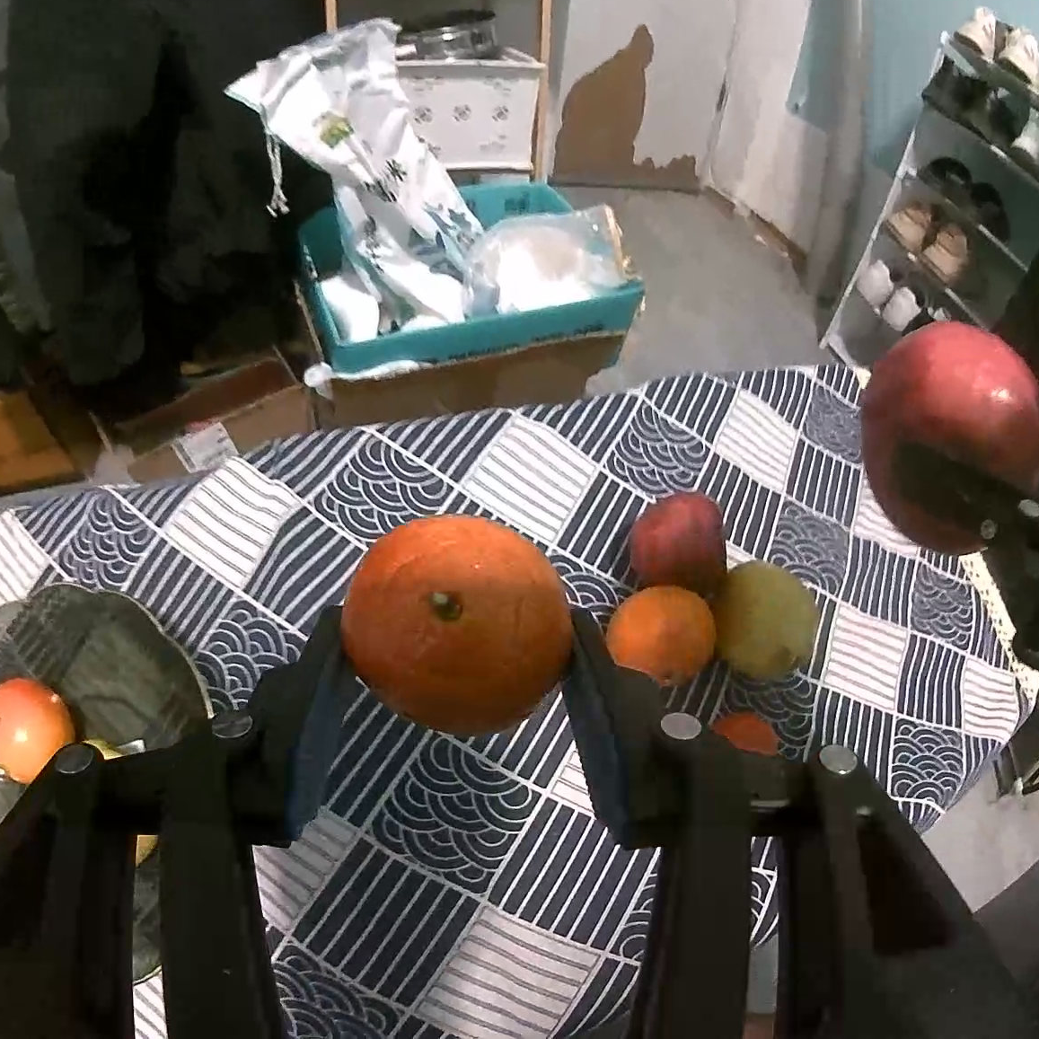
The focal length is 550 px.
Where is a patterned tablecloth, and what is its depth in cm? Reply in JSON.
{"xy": [421, 842], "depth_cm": 23.7}
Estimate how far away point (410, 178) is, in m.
0.57
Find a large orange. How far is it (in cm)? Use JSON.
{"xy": [457, 622], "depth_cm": 9.0}
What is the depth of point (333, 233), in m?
0.61
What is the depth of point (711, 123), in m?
1.44
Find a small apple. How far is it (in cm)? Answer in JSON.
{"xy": [677, 541], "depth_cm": 30.2}
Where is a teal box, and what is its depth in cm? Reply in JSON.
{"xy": [484, 330], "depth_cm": 53.2}
